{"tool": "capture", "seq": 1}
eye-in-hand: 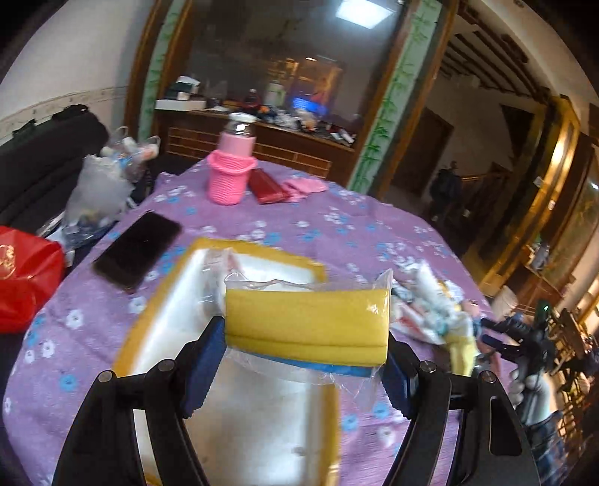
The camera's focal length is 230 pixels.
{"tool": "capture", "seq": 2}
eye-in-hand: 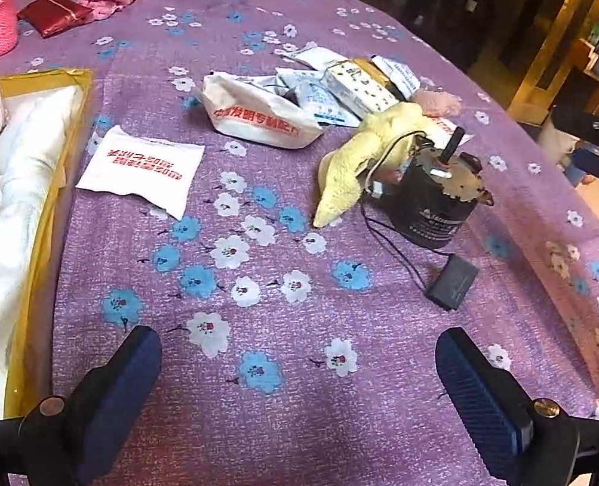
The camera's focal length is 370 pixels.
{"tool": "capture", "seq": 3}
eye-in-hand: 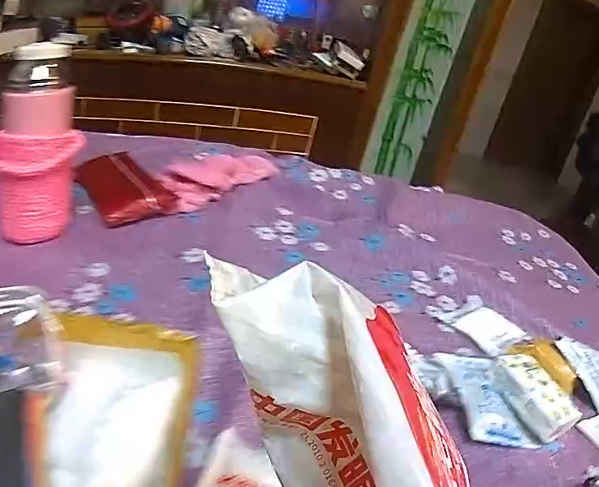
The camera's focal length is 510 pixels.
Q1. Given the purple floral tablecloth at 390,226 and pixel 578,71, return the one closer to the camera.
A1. The purple floral tablecloth at 390,226.

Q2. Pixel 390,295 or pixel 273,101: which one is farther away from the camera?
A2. Pixel 273,101.

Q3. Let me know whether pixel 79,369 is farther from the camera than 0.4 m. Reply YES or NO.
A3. NO.

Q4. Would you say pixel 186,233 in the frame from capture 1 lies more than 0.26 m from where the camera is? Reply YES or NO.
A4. YES.

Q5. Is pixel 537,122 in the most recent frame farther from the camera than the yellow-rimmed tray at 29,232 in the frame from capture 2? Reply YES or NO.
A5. YES.

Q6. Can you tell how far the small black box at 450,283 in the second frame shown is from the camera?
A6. 0.226 m.

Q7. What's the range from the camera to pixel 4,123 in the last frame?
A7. 0.405 m.

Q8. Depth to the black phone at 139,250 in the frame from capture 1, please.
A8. 0.268 m.

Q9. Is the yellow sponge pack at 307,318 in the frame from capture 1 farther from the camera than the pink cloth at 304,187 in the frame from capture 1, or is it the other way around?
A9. The pink cloth.

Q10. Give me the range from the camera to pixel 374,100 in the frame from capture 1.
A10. 1.002 m.

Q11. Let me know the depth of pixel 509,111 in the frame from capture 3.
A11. 4.556 m.

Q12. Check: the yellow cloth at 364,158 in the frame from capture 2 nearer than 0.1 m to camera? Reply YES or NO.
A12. NO.

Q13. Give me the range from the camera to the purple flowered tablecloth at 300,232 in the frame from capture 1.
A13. 0.455 m.

